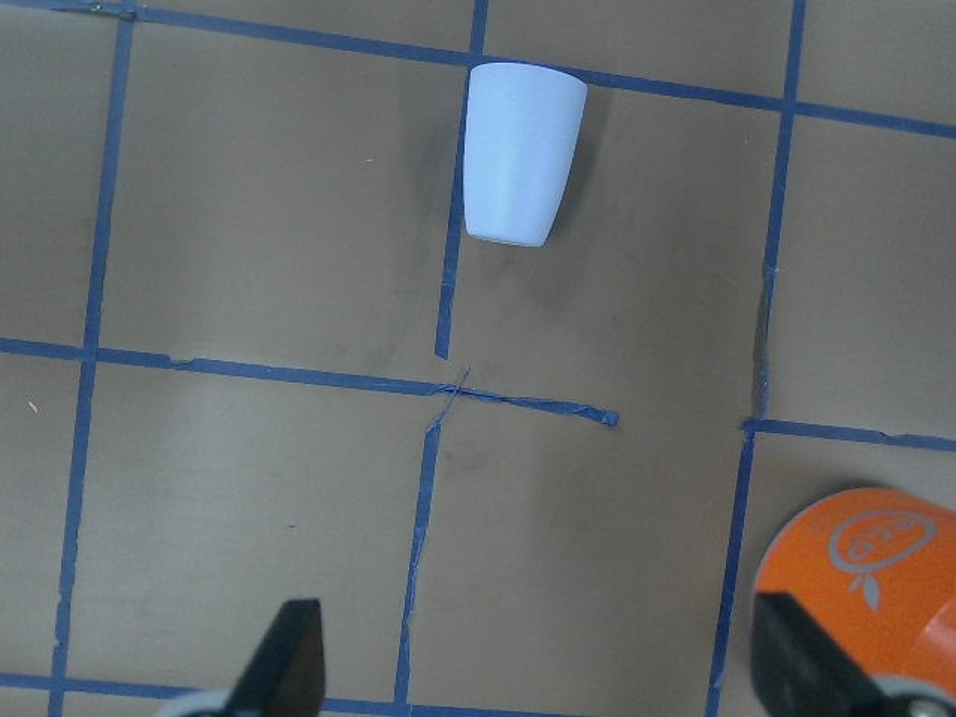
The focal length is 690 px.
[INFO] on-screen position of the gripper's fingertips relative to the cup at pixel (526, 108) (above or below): below
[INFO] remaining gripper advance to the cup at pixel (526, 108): 293 mm
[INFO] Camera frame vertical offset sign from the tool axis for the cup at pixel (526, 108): up
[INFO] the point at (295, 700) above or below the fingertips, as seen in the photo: below
